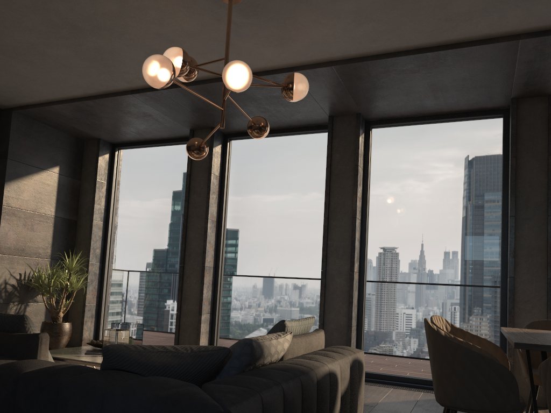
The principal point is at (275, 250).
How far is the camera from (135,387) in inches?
64.2

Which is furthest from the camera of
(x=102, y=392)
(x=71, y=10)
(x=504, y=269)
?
(x=504, y=269)

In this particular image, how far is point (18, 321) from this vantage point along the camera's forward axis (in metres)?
2.21

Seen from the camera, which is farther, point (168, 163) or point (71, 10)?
point (168, 163)

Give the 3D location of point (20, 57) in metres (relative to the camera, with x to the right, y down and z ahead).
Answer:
(-2.47, -1.87, 4.60)

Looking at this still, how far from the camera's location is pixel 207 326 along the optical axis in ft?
19.9

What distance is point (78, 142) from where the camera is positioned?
696 centimetres

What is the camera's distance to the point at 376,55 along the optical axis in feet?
13.7

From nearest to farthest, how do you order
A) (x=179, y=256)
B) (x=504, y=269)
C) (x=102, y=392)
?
(x=102, y=392) < (x=504, y=269) < (x=179, y=256)

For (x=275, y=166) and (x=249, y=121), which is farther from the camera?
(x=275, y=166)

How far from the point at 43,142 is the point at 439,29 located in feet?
16.9

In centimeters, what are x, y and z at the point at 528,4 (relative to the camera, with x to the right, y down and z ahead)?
(179, -174, 335)

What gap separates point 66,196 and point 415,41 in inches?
201

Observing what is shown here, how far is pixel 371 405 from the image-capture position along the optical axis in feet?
13.5

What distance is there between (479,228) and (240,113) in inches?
118

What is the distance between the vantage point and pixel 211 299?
6.15m

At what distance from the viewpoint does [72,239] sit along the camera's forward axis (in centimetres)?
689

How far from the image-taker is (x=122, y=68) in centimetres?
471

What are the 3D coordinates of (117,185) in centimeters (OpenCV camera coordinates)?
(-236, -96, 708)

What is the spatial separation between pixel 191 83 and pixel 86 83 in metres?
1.19

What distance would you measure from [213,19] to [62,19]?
49.6 inches

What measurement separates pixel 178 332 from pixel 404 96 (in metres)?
3.86

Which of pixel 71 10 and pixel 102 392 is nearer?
pixel 102 392
